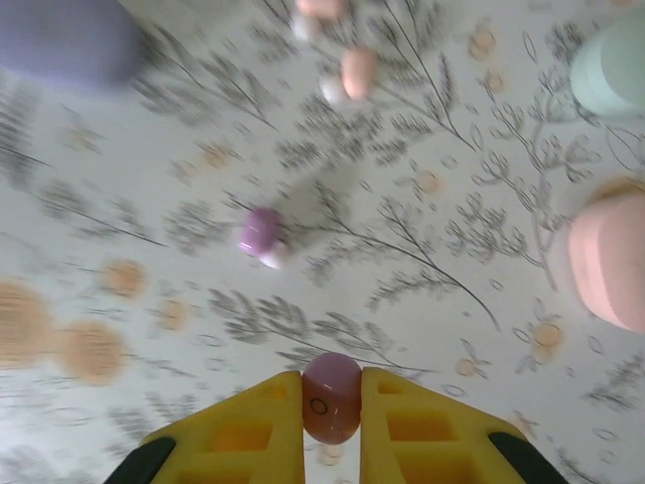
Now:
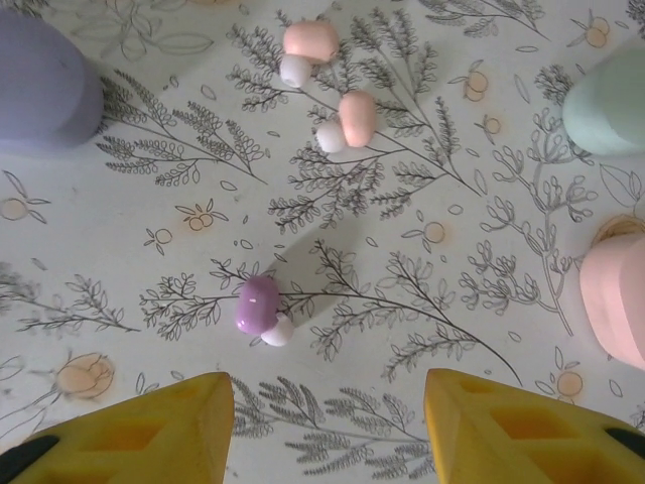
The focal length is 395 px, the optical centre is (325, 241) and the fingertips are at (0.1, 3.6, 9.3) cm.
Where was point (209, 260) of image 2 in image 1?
[223, 192]
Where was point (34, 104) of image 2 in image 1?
[82, 46]
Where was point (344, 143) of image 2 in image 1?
[344, 95]
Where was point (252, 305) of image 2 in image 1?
[256, 233]
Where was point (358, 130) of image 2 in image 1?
[357, 83]
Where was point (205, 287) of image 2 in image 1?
[218, 214]
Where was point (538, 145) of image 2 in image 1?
[541, 104]
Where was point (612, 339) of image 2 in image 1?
[591, 296]
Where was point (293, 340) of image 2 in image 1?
[289, 265]
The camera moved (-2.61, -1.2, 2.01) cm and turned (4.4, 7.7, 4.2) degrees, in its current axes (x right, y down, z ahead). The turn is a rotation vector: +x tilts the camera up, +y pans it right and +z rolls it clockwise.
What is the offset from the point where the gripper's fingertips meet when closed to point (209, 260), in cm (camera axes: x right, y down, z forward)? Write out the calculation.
Match in image 1: (223, 192)
Lens distortion: small
With the camera's turn undone = (223, 192) rotated by (-4.4, -7.7, -4.2) degrees = (162, 231)
Parallax in x = 162 - 209 = -47 px
Pixels from centre = 162 - 325 = -163 px
Depth = (focal length · move right - pixels from centre · move ahead) / parallax = (395 · (-2.61) - (-163) · 2.01) / (-47) = (-1030.95 - (-327.63)) / (-47) = -703.32 / (-47) = 15.0 cm
Right of the camera = (x - centre x) · depth / focal length = (209 - 325) · 15.0 / 395 = -4.4 cm
Down from the camera = (y - centre y) · depth / focal length = (260 - 241) · 15.0 / 395 = 0.7 cm
From the fingertips = (right, down, depth) - fingertips = (-4.4, 0.7, 15.0) - (0.1, 3.6, 9.3) = (-4.5, -2.9, 5.7) cm
Would closing now pinch that exact spot? no
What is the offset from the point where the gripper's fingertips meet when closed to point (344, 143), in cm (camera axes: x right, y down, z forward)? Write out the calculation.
Match in image 1: (344, 95)
Lens distortion: small
With the camera's turn undone = (344, 95) rotated by (-4.4, -7.7, -4.2) degrees = (282, 129)
Parallax in x = 282 - 344 = -62 px
Pixels from centre = 282 - 325 = -43 px
Depth = (focal length · move right - pixels from centre · move ahead) / parallax = (395 · (-2.61) - (-43) · 2.01) / (-62) = (-1030.95 - (-86.43)) / (-62) = -944.52 / (-62) = 15.2 cm
Right of the camera = (x - centre x) · depth / focal length = (344 - 325) · 15.2 / 395 = 0.7 cm
Down from the camera = (y - centre y) · depth / focal length = (143 - 241) · 15.2 / 395 = -3.8 cm
From the fingertips = (right, down, depth) - fingertips = (0.7, -3.8, 15.2) - (0.1, 3.6, 9.3) = (0.6, -7.4, 5.9) cm
Would closing now pinch that exact spot? no
